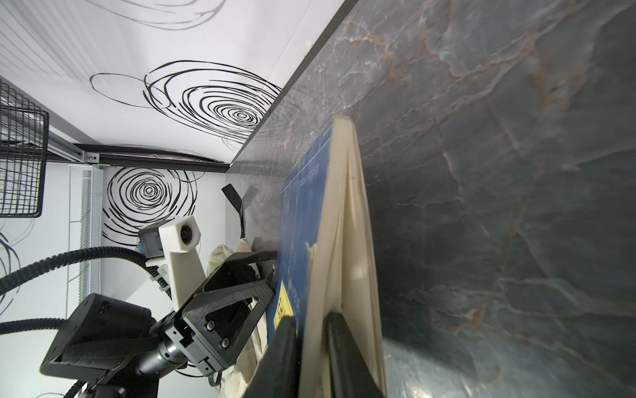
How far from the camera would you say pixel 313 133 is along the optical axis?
0.220 metres

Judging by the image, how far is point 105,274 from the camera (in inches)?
27.37

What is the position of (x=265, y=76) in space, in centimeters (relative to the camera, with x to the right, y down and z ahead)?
(-7.0, -17.1, 33.4)

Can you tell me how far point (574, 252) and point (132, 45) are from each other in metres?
0.430

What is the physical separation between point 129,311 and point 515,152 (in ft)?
1.111

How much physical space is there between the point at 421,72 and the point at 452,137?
38 millimetres

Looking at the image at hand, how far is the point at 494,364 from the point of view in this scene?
0.279 feet

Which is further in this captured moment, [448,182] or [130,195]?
[130,195]

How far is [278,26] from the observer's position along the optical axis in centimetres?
24.4

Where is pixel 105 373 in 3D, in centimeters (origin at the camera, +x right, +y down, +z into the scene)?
(-21.4, 16.9, 23.0)

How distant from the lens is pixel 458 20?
99 mm

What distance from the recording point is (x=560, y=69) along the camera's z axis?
0.071 metres

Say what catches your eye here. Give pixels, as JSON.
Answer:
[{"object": "cover", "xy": [299, 224]}]

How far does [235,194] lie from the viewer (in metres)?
0.536

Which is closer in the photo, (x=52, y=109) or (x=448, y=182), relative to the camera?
(x=448, y=182)

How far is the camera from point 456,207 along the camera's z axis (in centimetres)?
9.8

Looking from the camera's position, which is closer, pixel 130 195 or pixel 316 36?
pixel 316 36

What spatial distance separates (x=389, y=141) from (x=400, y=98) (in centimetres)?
2.3
